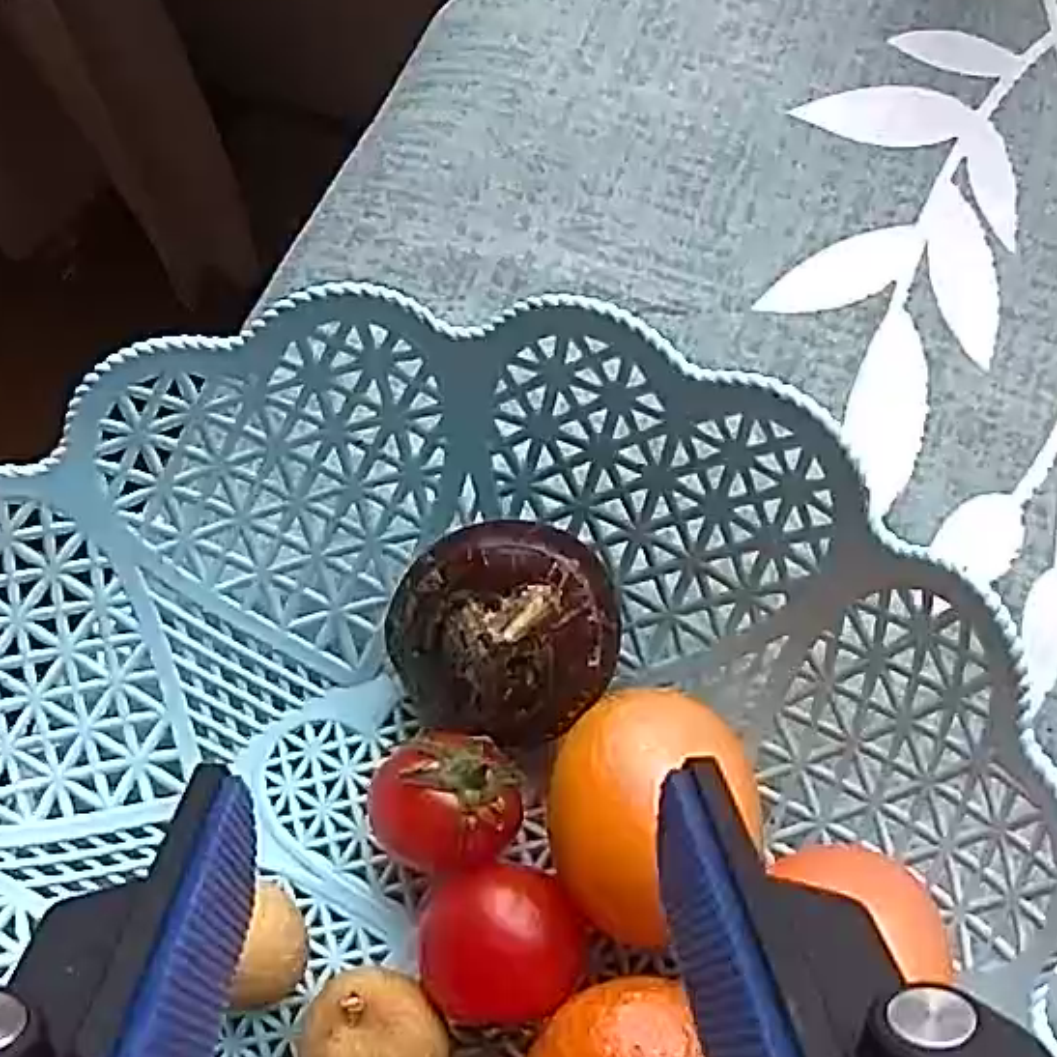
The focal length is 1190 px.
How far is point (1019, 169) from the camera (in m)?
0.24
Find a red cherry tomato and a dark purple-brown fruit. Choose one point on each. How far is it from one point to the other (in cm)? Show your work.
Red cherry tomato: pixel (503, 936), depth ≈ 18.8 cm
Dark purple-brown fruit: pixel (503, 613), depth ≈ 20.1 cm
Difference in the image plane ≈ 5.3 cm
Depth difference = 20.1 - 18.8 = 1.3 cm
Straight-line distance = sqrt(difference in the image plane^2 + depth difference^2) = sqrt(5.3^2 + 1.3^2) = 5.5 cm
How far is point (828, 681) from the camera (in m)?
0.20
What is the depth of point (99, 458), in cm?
20.9
